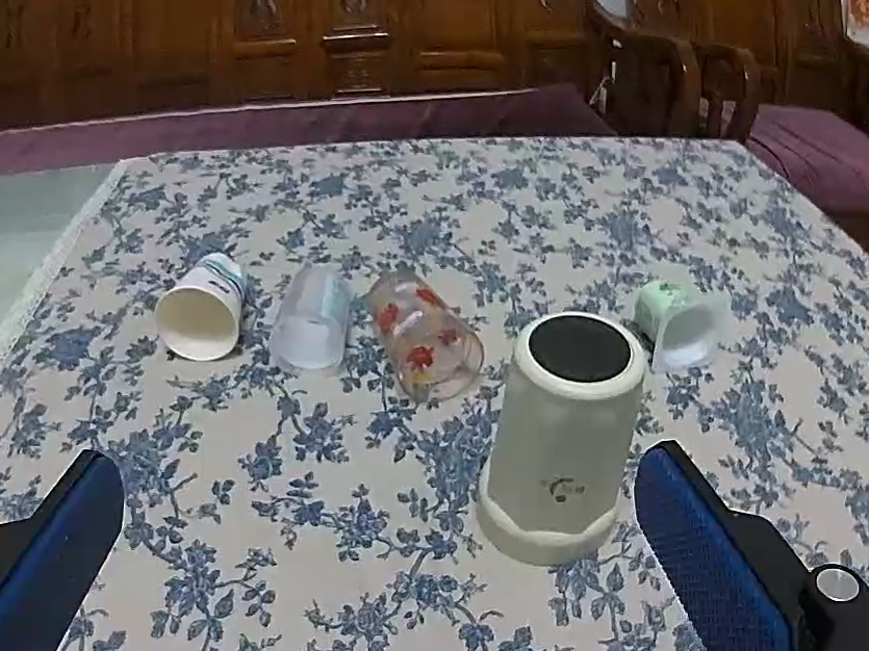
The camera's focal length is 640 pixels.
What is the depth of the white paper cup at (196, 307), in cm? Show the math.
Actual span: about 7.5 cm
Edge pixels: (155, 307), (245, 307)
Span in pixels = 245 - 155 = 90 px
Depth = focal length * actual span / span in pixels = 640 * 7.5 / 90 = 53.3 cm
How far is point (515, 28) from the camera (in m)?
1.461
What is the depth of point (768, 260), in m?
0.621
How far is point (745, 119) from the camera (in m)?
0.983
